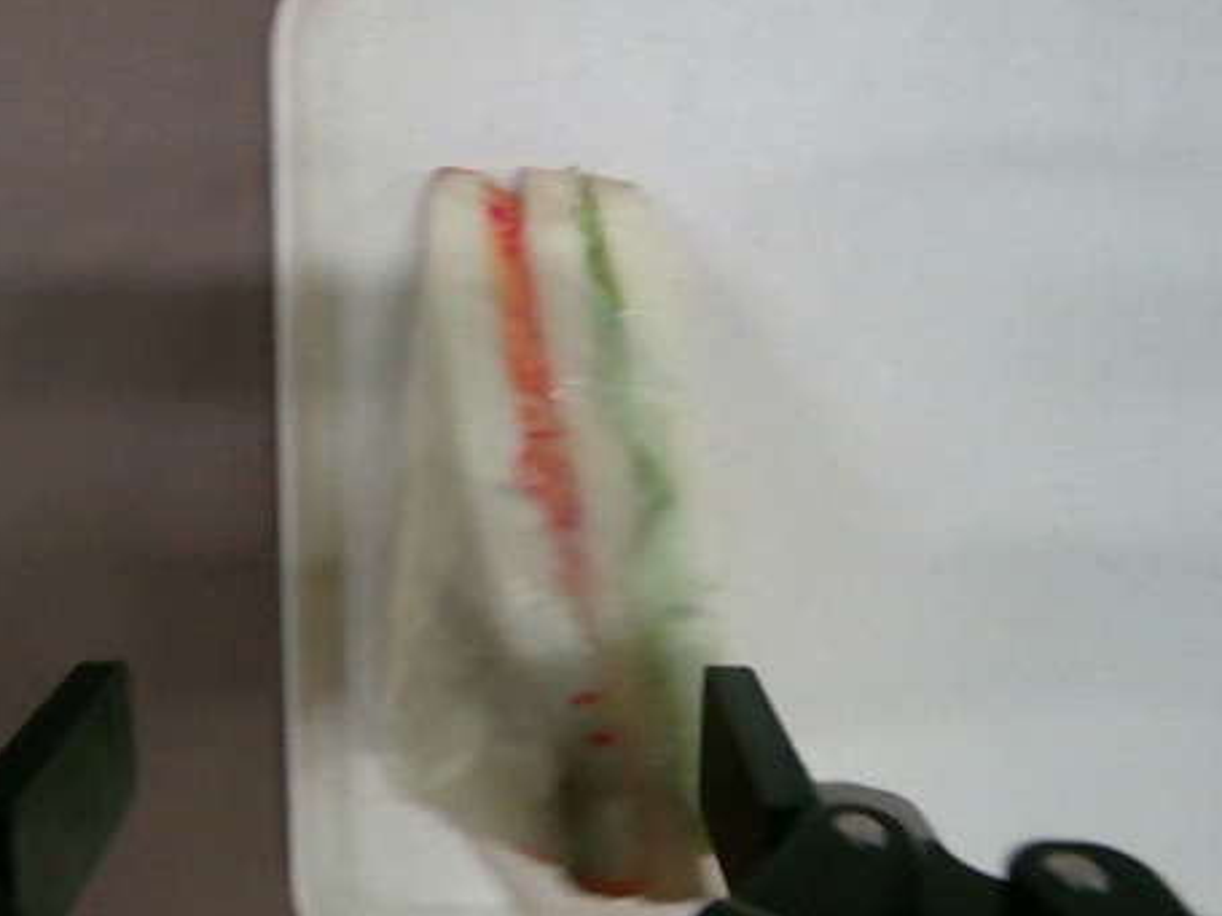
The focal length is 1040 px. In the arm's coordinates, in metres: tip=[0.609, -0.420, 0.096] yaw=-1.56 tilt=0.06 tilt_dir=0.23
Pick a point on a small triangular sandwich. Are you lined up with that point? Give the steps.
Small triangular sandwich: at (549, 530)
Spot straight below the gripper: (437, 618)
Gap right in the image ≈ 0.021 m
Gap up in the image ≈ 0.019 m
Image right, in the arm's axes = (cos(yaw), sin(yaw)) = (cos(-1.56), sin(-1.56)) = (0.011, -1.000)
Image up, in the arm's axes = (-sin(yaw), cos(yaw)) = (1.000, 0.011)
Move = gap right × image right + gap up × image up = 0.021 × (0.011, -1.000) + 0.019 × (1.000, 0.011) = (0.019, -0.021) m
Goal = tip + move = (0.609, -0.420) + (0.019, -0.021) = (0.628, -0.441) m
Distance to move = √(0.019² + (-0.021)²) = 0.028 m
Lined up (within 0.02 m)? 0.028 ≥ 0.02, so no
